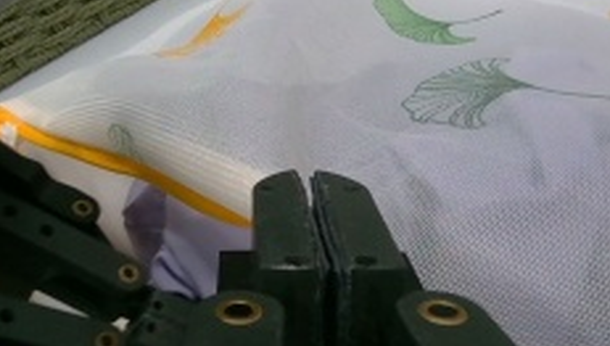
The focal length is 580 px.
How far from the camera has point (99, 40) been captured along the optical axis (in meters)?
0.32

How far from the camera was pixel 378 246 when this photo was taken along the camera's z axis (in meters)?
0.10

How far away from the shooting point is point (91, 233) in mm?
158

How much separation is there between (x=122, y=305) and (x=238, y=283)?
0.196 feet

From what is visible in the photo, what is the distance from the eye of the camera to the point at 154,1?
338 mm

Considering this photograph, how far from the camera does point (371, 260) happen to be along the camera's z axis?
9.7cm

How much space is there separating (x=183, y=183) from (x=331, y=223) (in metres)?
0.07

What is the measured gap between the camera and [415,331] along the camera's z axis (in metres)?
0.08

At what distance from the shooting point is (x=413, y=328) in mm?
83

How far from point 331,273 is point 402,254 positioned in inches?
0.53

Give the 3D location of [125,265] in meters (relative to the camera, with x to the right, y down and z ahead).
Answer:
(-0.048, 0.024, 0.148)

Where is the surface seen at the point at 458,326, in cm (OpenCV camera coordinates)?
(2.2, 2.2, 8.4)

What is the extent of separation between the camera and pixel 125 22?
326mm

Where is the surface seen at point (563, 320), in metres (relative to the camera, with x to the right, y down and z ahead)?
(0.061, 0.035, 0.140)

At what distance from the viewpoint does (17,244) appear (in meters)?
0.13
